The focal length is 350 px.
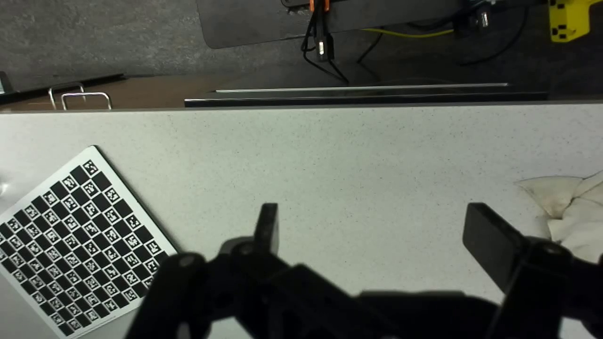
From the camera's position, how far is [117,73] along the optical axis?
4.881ft

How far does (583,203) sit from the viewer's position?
49.7 cm

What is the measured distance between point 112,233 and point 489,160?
2.191 feet

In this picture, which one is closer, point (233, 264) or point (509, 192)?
point (233, 264)

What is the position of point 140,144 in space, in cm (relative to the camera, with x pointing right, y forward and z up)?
(-27.9, 59.3, 4.4)

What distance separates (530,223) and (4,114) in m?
0.901

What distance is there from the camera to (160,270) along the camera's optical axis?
10.5cm

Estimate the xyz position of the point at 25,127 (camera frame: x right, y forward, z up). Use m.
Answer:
(-0.491, 0.611, 0.076)

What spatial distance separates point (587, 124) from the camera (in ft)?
1.565

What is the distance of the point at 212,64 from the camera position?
1.449 metres

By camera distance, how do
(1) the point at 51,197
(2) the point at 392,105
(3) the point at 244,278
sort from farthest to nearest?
(1) the point at 51,197 → (2) the point at 392,105 → (3) the point at 244,278

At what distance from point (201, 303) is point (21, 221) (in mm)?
776

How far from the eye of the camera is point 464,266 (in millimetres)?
589

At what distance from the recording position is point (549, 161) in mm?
504

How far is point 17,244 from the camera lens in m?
0.704

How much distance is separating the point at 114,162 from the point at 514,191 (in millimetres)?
663

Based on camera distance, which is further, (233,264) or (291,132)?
(291,132)
